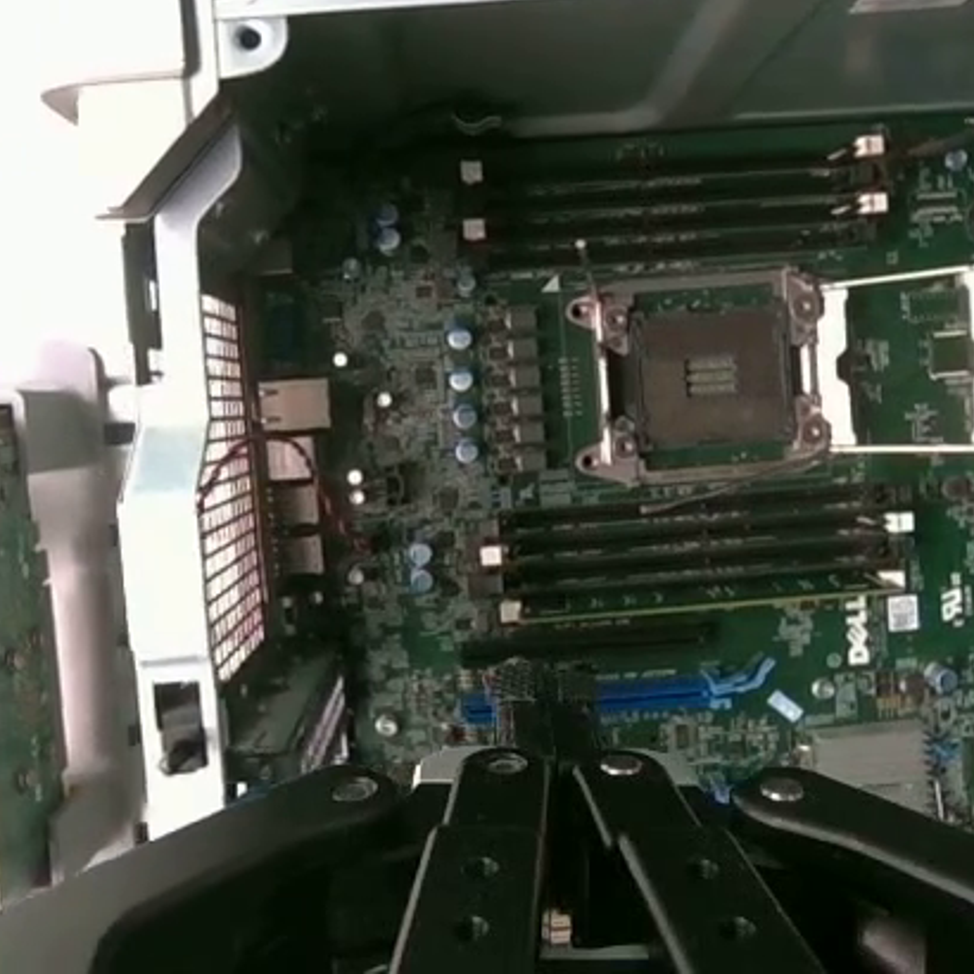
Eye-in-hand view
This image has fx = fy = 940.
(1) if the fingers only open to 20 centimetres, is the CPU socket at column 704, row 357 too wide for them? Answer in JSON.
Solution: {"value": false}
(2) In this wrist photo, which way must the CPU socket at column 704, row 357 be shifted sideways to sit at the horizontal centre? Answer in JSON.
Solution: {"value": "left"}
(3) Tell me: right or left, which way does the motherboard at column 690, row 426 have to move to be centred across the width of the photo? Answer in JSON.
Solution: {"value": "left"}
